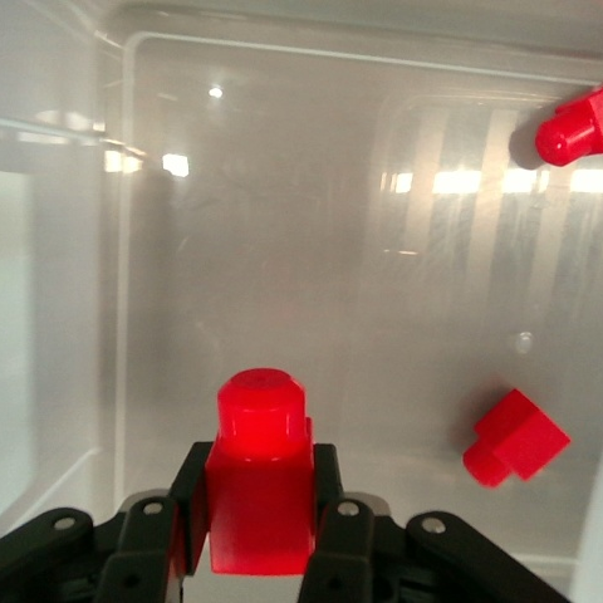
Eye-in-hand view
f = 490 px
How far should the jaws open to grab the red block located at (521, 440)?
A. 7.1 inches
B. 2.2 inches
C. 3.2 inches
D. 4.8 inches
B
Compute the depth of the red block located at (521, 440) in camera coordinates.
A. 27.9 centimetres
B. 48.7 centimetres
A
